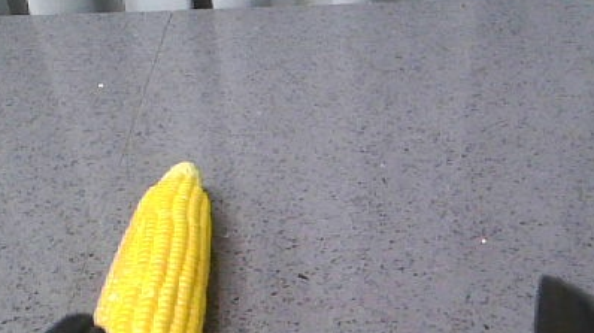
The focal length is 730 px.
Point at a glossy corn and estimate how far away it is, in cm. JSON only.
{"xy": [152, 305], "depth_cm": 32.8}
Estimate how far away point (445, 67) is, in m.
0.589
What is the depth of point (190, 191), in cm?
40.9
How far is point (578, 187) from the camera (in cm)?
45.9
